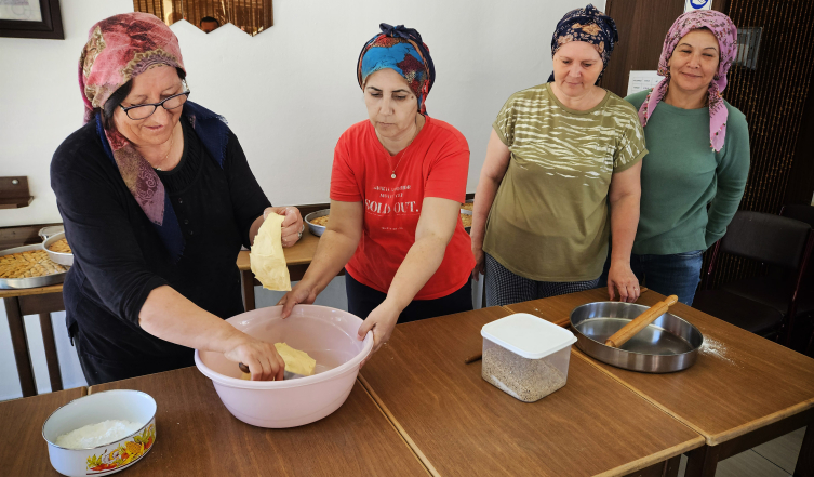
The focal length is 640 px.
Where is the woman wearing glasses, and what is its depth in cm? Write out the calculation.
Location: (155, 214)
Edge pixels: (129, 13), (174, 367)
Span in pixels = √((174 − 129)² + (367 − 13)²) = 357 px
True span ≈ 78.5 cm
Depth = focal length × true span ÷ span in pixels = 640 × 78.5 ÷ 357 = 140.7 cm
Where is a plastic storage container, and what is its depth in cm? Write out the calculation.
Location: (525, 356)
Edge pixels: (483, 344), (568, 368)
Span in pixels = √((568 − 483)² + (368 − 344)²) = 88 px
True span ≈ 19.5 cm
Depth = focal length × true span ÷ span in pixels = 640 × 19.5 ÷ 88 = 141.8 cm
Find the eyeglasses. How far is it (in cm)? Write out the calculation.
Location: (152, 107)
Edge pixels: (125, 114), (188, 96)
Span in pixels = √((188 − 125)² + (114 − 96)²) = 66 px
True span ≈ 13.9 cm
Depth = focal length × true span ÷ span in pixels = 640 × 13.9 ÷ 66 = 134.8 cm
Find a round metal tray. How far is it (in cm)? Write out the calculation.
Location: (643, 346)
Edge pixels: (571, 322), (697, 353)
Span in pixels = √((697 − 571)² + (353 − 322)²) = 130 px
True span ≈ 34.8 cm
Depth = focal length × true span ÷ span in pixels = 640 × 34.8 ÷ 130 = 171.3 cm
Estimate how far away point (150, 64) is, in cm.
134.1
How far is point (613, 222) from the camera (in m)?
2.081
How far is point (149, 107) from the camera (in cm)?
136.9
